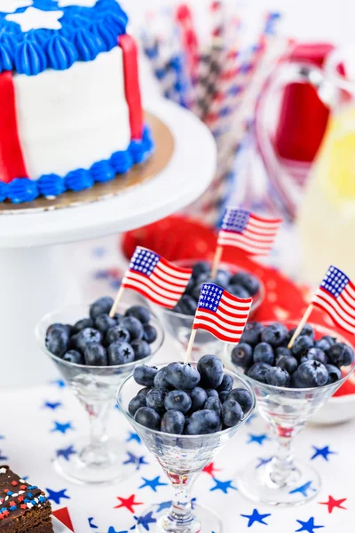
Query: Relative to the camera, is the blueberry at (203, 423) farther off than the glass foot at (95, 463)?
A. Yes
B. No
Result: B
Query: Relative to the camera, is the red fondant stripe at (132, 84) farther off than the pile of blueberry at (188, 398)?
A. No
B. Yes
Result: B
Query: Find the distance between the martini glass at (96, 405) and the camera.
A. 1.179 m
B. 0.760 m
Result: B
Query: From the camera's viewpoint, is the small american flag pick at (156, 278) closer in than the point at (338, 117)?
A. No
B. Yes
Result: B
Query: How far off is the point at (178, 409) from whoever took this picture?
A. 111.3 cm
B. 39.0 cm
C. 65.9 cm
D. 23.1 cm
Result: C
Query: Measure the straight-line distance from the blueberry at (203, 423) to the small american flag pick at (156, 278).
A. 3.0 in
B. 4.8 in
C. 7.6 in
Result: B
